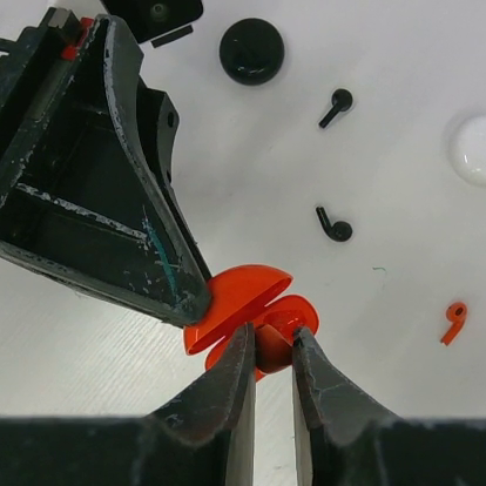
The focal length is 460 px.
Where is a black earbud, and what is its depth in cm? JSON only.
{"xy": [341, 231], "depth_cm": 33.2}
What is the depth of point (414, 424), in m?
0.035
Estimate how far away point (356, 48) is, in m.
0.347
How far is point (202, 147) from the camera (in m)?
0.352
